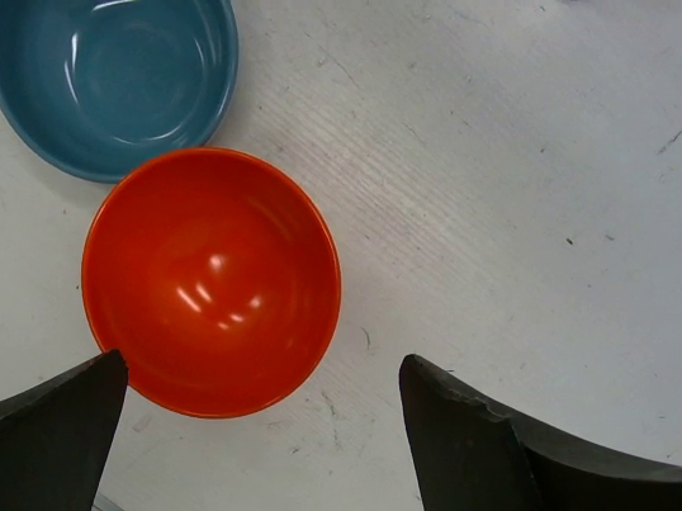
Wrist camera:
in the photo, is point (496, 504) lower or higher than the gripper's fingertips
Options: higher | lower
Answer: lower
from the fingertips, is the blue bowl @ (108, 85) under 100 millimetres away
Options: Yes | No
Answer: No
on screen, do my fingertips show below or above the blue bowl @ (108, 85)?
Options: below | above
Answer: below
